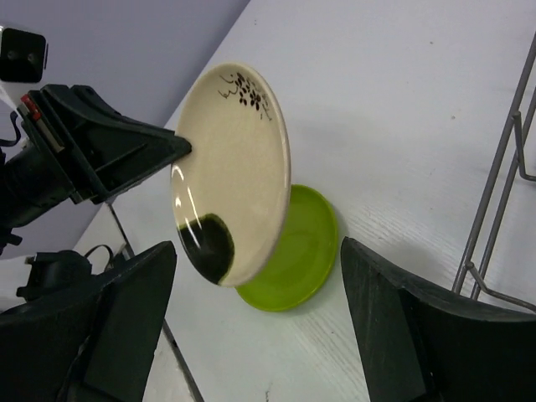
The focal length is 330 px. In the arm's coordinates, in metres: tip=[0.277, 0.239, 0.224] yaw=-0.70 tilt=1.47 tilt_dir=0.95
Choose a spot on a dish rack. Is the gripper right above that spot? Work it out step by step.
Dish rack: pixel (517, 163)
Going straight down, the gripper lands at: (400, 325)
Offset right in the image ≈ 0.124 m
Offset up in the image ≈ 0.107 m
Image right, in the arm's axes = (cos(yaw), sin(yaw)) = (cos(-0.70), sin(-0.70)) = (0.765, -0.644)
Image up, in the arm's axes = (-sin(yaw), cos(yaw)) = (0.644, 0.765)
Move = offset right × image right + offset up × image up = 0.124 × (0.765, -0.644) + 0.107 × (0.644, 0.765) = (0.164, 0.002) m
Target = tip + move = (0.277, 0.239) + (0.164, 0.002) = (0.441, 0.241) m
Length of the move = √(0.164² + 0.002²) = 0.164 m
Lined up (within 0.02 m)? 0.164 ≥ 0.02, so no
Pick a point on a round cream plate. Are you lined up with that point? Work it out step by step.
Round cream plate: pixel (231, 184)
Going straight down, the gripper lands at: (400, 325)
Offset right in the image ≈ -0.045 m
Offset up in the image ≈ 0.068 m
Image right, in the arm's axes = (cos(yaw), sin(yaw)) = (cos(-0.70), sin(-0.70)) = (0.765, -0.644)
Image up, in the arm's axes = (-sin(yaw), cos(yaw)) = (0.644, 0.765)
Move = offset right × image right + offset up × image up = -0.045 × (0.765, -0.644) + 0.068 × (0.644, 0.765) = (0.009, 0.081) m
Target = tip + move = (0.277, 0.239) + (0.009, 0.081) = (0.286, 0.320) m
Length of the move = √(0.009² + 0.081²) = 0.081 m
Lined up (within 0.02 m)? 0.081 ≥ 0.02, so no
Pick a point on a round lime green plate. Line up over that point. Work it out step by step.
Round lime green plate: pixel (296, 270)
Going straight down, the gripper lands at: (400, 325)
Offset right in the image ≈ -0.096 m
Offset up in the image ≈ 0.071 m
Image right, in the arm's axes = (cos(yaw), sin(yaw)) = (cos(-0.70), sin(-0.70)) = (0.765, -0.644)
Image up, in the arm's axes = (-sin(yaw), cos(yaw)) = (0.644, 0.765)
Move = offset right × image right + offset up × image up = -0.096 × (0.765, -0.644) + 0.071 × (0.644, 0.765) = (-0.028, 0.116) m
Target = tip + move = (0.277, 0.239) + (-0.028, 0.116) = (0.249, 0.355) m
Length of the move = √((-0.028)² + 0.116²) = 0.119 m
Already lined up (within 0.02 m)? 0.119 ≥ 0.02, so no
